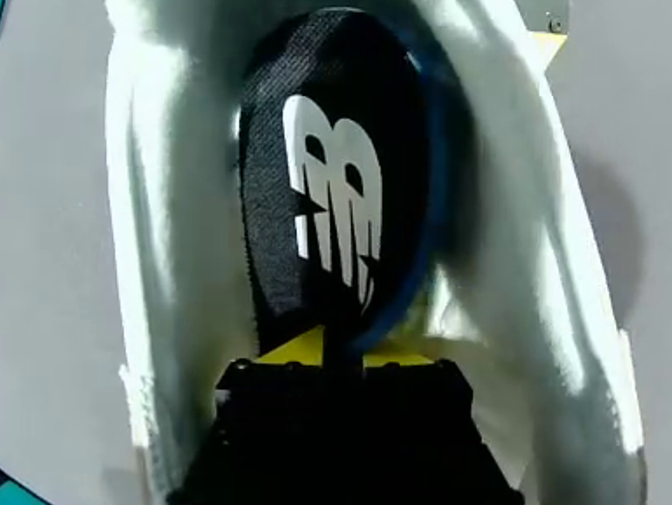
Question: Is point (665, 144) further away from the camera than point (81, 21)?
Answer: No

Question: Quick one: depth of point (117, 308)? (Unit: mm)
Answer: About 157mm

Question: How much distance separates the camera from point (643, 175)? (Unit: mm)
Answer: About 118mm

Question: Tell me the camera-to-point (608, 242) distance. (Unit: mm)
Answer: About 125mm

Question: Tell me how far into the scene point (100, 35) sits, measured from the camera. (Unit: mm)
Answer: About 137mm

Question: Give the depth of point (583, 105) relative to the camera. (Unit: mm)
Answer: About 117mm

